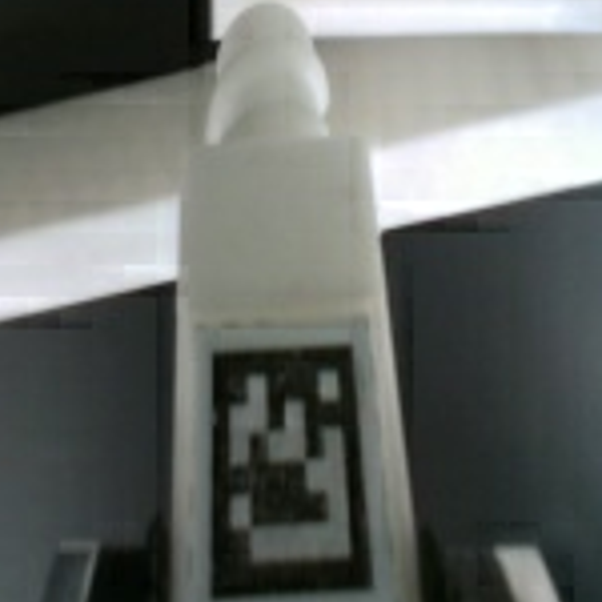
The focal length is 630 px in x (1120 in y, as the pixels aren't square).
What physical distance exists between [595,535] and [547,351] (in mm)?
115

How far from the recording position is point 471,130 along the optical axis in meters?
0.171

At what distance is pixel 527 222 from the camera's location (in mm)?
236

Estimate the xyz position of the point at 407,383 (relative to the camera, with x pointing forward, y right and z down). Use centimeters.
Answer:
(27.6, 4.5, 2.0)

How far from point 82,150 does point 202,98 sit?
3.7 centimetres

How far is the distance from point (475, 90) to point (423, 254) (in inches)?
2.80

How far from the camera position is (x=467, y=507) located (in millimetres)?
331

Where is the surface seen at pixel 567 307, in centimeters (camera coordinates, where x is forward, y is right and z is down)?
(26.2, 10.6, 0.1)

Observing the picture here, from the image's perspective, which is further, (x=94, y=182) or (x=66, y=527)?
(x=66, y=527)

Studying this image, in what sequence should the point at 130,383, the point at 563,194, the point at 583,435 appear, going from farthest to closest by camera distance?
the point at 583,435
the point at 130,383
the point at 563,194

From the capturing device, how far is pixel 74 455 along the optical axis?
0.942ft

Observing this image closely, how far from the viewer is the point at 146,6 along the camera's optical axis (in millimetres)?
180

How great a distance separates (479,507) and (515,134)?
0.600ft

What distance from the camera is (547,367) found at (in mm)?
279

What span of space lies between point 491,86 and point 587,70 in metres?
0.024

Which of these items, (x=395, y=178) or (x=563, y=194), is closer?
(x=395, y=178)

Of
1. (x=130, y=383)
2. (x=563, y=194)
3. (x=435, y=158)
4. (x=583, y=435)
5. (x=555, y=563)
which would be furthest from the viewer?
(x=555, y=563)

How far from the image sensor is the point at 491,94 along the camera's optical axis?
17.1 cm

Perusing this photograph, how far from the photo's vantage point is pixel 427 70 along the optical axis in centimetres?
17.2

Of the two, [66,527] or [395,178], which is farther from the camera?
[66,527]

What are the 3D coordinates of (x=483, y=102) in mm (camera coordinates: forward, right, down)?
(171, 48, -30)

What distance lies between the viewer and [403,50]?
17.3cm

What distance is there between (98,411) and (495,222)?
6.64 inches
